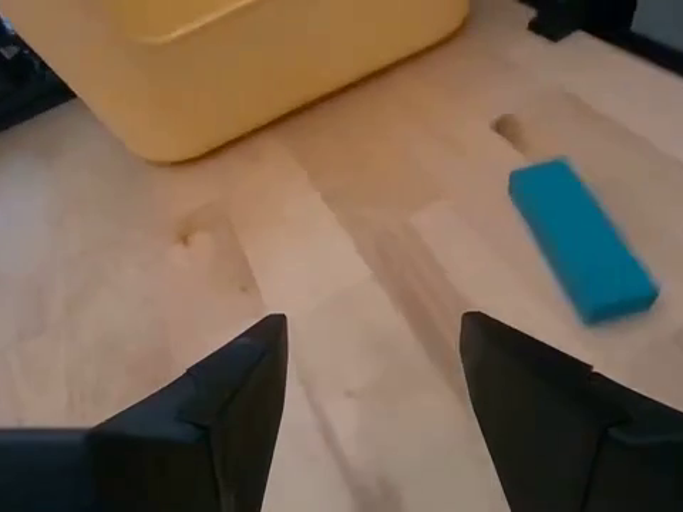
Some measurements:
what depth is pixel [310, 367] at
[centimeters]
17.7 cm.

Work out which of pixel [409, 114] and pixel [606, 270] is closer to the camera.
Pixel [606, 270].

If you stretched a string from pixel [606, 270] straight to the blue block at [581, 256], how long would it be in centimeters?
1.0 cm.

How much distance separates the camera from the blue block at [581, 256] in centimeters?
16.4 cm.

